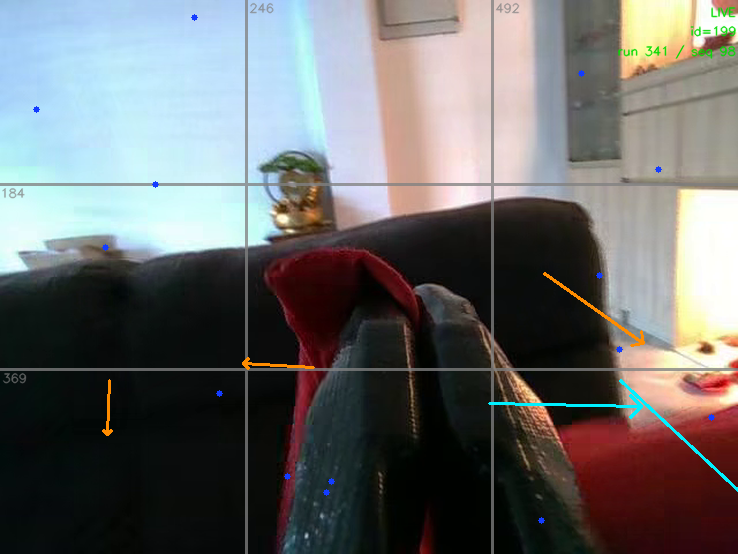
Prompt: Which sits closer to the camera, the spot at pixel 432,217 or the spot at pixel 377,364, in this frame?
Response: The spot at pixel 377,364

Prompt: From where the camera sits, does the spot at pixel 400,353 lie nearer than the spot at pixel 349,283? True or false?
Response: True

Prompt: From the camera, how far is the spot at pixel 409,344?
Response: 0.068 metres

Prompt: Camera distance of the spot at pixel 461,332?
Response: 0.070 metres

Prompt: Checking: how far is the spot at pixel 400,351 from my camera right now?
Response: 0.065 metres

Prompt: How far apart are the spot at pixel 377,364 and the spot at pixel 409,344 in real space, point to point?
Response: 0.007 metres

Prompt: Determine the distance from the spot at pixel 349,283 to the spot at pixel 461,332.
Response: 0.025 metres

